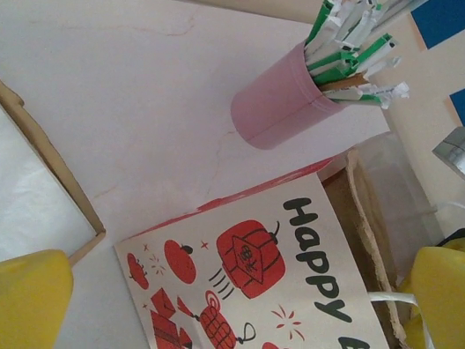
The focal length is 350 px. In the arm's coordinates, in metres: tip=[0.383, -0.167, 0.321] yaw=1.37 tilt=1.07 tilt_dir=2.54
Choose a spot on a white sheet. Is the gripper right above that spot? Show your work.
White sheet: pixel (15, 210)
Where the gripper would land: (53, 307)
Gap right in the picture: about -0.052 m
Gap up in the picture: about 0.077 m
Picture right, in the arm's axes = (cos(yaw), sin(yaw)) = (cos(1.37), sin(1.37)) = (0.199, 0.980)
Picture up, in the arm's axes = (-sin(yaw), cos(yaw)) = (-0.980, 0.199)
Move = gap right * picture right + gap up * picture up = -0.052 * (0.199, 0.980) + 0.077 * (-0.980, 0.199) = (-0.086, -0.036) m
Target = tip + move = (0.383, -0.167) + (-0.086, -0.036) = (0.297, -0.203) m
Distance to move = sqrt((-0.086)^2 + (-0.036)^2) = 0.093 m
Lined up (within 0.02 m)? 0.093 >= 0.02, so no
